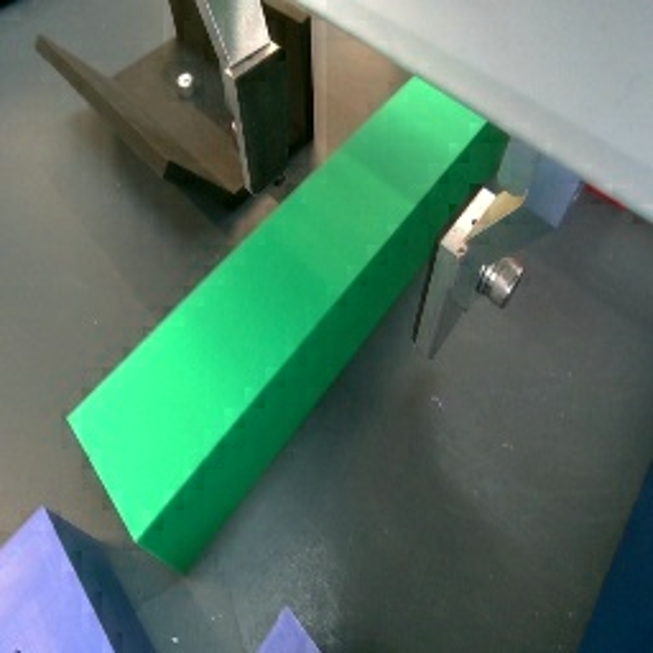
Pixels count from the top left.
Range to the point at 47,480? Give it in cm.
Approximately 14.1 cm
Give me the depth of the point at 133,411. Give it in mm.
Approximately 120 mm
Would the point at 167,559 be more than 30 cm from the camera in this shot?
No
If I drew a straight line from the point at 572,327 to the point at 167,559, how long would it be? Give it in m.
Approximately 0.161 m
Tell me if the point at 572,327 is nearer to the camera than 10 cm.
No
